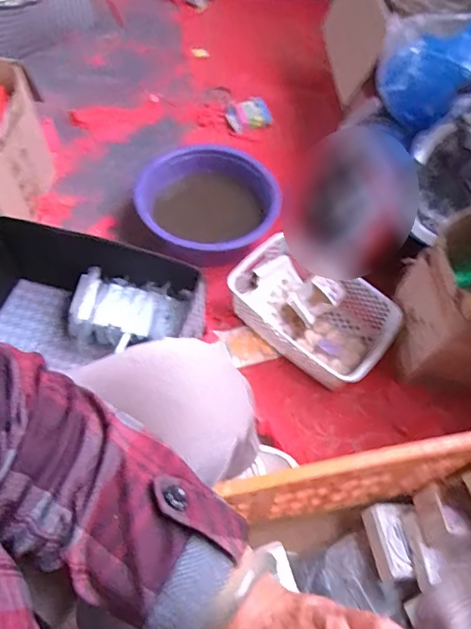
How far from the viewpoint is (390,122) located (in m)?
0.92

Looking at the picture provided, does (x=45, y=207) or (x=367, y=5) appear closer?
(x=45, y=207)

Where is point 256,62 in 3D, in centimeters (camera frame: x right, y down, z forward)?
(6.4, -78.1, 147.5)

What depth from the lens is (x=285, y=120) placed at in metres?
1.50

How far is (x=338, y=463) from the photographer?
1.726ft

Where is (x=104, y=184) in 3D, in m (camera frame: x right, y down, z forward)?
(-0.311, -0.309, 1.133)

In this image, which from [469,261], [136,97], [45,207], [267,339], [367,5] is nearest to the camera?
[469,261]

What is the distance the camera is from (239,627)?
0.27 meters

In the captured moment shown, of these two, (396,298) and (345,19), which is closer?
(396,298)

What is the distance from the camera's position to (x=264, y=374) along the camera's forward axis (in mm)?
896

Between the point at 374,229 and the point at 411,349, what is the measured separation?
0.838 feet

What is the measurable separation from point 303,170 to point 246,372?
46.5 cm

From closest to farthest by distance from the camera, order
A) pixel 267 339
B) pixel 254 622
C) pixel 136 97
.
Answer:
1. pixel 254 622
2. pixel 267 339
3. pixel 136 97

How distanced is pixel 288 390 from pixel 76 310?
41.6cm

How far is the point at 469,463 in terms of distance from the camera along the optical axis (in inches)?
24.14

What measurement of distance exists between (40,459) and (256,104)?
47.90 inches

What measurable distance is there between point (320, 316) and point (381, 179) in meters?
0.28

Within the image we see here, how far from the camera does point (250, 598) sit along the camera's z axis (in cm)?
28.2

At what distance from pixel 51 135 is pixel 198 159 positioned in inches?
18.11

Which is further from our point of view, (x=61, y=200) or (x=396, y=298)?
(x=61, y=200)

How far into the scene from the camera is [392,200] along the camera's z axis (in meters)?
0.90

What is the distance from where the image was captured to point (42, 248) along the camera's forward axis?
90.1 cm

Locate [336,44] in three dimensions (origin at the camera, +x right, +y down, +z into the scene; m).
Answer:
(0.277, -0.742, 1.308)
